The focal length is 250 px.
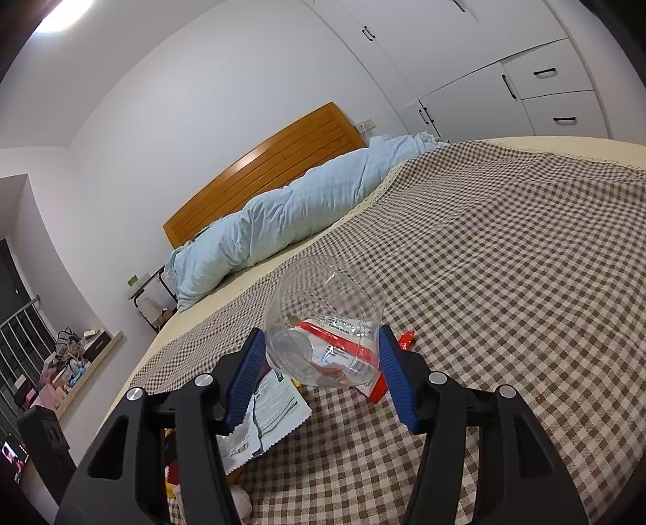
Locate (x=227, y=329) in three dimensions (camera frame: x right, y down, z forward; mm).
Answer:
(-235, 153, 581)

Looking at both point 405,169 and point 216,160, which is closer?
point 405,169

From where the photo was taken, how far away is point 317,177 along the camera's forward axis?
0.864m

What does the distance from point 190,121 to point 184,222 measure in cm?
88.2

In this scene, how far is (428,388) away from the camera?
0.226ft

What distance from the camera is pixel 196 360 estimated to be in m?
0.520

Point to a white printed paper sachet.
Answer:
(271,412)

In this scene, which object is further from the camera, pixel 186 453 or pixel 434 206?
pixel 434 206

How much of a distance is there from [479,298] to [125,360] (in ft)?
6.737

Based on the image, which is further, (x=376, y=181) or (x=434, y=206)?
(x=376, y=181)

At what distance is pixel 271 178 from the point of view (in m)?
1.800

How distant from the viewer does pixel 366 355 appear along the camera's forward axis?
126 millimetres

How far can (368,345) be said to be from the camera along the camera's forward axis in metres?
0.128

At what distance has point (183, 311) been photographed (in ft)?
4.065

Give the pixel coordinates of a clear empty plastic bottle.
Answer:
(323, 323)

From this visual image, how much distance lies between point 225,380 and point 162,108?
248.1 cm

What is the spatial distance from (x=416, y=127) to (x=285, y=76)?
115.2cm

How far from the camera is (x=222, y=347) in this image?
1.653ft

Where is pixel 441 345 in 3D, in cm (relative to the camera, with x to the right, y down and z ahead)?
(11.3, 7.2, 20.7)
